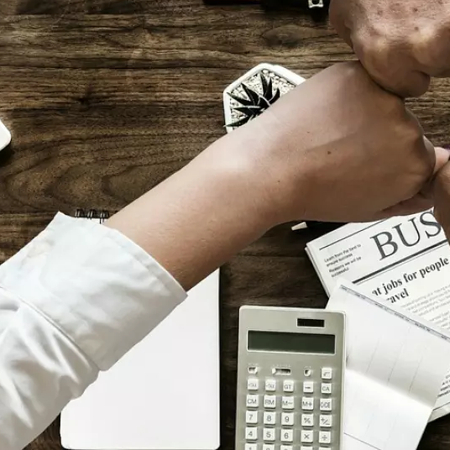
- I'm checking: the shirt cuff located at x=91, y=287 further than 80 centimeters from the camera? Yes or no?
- yes
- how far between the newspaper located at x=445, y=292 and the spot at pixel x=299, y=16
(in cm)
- 27.6 centimeters
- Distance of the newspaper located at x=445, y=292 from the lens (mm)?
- 1180 millimeters
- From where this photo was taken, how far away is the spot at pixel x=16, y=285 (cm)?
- 97.3 centimeters
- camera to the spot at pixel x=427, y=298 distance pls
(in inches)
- 46.5 inches
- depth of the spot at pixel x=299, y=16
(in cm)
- 120.2 centimeters
